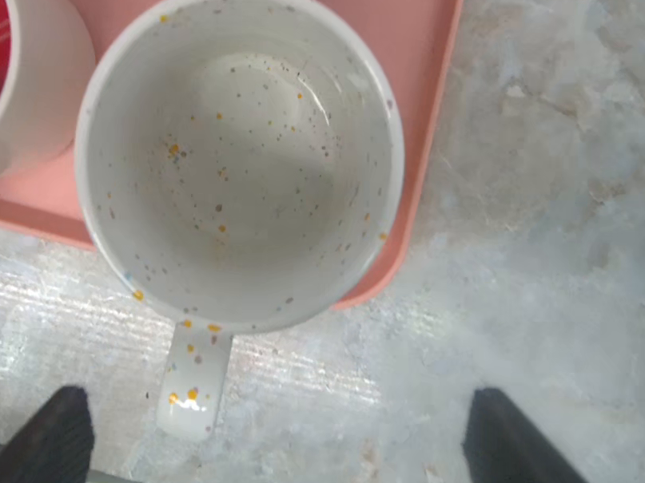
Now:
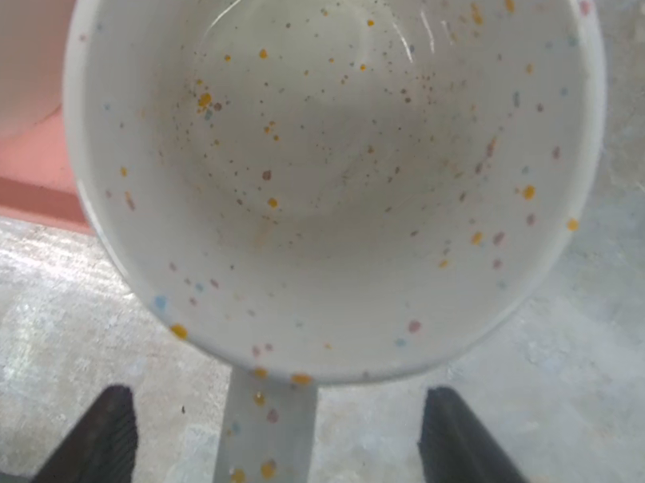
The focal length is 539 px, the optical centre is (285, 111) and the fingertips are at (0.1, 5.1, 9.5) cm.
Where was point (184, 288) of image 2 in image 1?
[143, 270]
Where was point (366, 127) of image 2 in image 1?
[295, 173]
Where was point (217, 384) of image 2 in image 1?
[175, 374]
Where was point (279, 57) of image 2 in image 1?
[231, 118]
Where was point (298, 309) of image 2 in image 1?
[221, 291]
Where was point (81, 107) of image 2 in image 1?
[85, 159]
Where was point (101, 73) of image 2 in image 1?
[99, 134]
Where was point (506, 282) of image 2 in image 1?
[344, 272]
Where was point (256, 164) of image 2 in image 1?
[210, 199]
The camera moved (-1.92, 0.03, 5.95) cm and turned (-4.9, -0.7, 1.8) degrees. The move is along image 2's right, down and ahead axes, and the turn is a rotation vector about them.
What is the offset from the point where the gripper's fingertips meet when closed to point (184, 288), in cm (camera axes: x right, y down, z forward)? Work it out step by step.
In image 1: (143, 270)
Lens distortion: small, but non-square pixels can throw off triangulation
Depth by eye ~ 9.7 cm
Right of the camera ~ -1.8 cm
Down from the camera ~ 3.0 cm
From the fingertips = (right, down, depth) - fingertips = (-1.8, 3.0, 9.7) - (0.1, 5.1, 9.5) = (-1.9, -2.1, 0.2) cm
Between the fingers? maybe
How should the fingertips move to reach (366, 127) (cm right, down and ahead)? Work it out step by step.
In image 1: (295, 173)
Lens distortion: small
Corrected for the turn = (295, 173) rotated by (4.9, 0.7, -1.8) degrees = (303, 126)
Shift in x = 303 - 366 = -63 px
Pixels from centre = 303 - 285 = 18 px
Depth = (focal length * move right - pixels from centre * move ahead) / shift = (539 * (-1.92) - 18 * 5.95) / (-63) = (-1034.88 - 107.1) / (-63) = -1141.98 / (-63) = 18.1 cm
Right of the camera = (x - centre x) * depth / focal length = (366 - 285) * 18.1 / 539 = 2.7 cm
Down from the camera = (y - centre y) * depth / focal length = (127 - 111) * 18.1 / 539 = 0.5 cm
From the fingertips = (right, down, depth) - fingertips = (2.7, 0.5, 18.1) - (0.1, 5.1, 9.5) = (2.6, -4.6, 8.6) cm
Between the fingers? no
